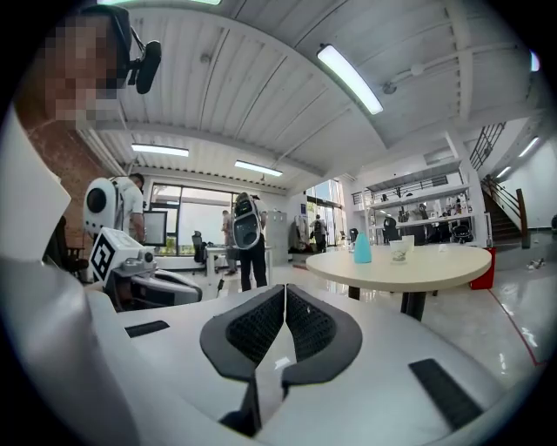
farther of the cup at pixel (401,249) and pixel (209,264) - pixel (209,264)
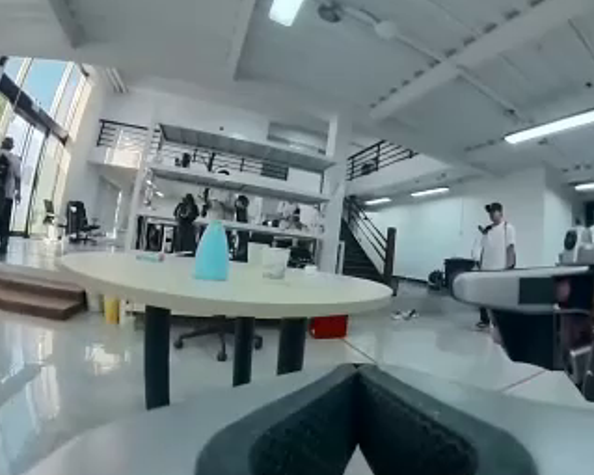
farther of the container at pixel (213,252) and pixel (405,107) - pixel (405,107)
